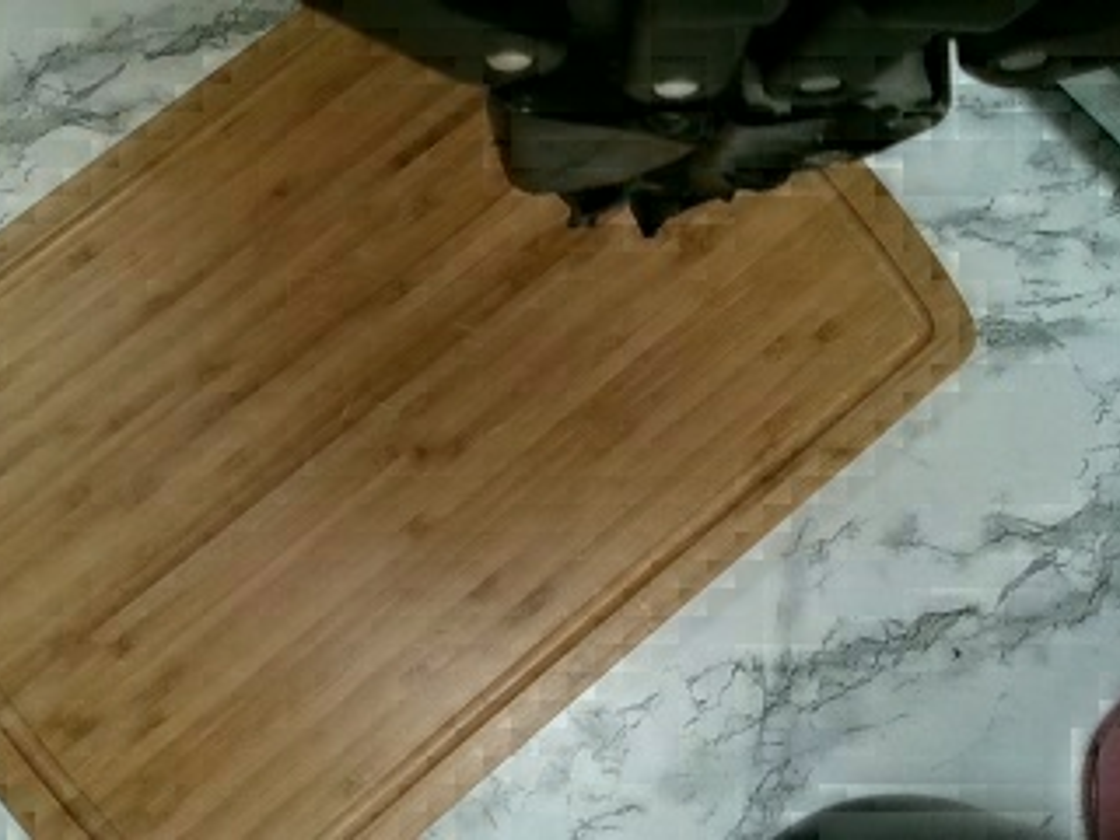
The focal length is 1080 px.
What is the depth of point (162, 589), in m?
0.424
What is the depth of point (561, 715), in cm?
42.3
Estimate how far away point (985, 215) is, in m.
0.463
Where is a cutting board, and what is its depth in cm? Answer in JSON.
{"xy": [372, 474], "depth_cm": 42.9}
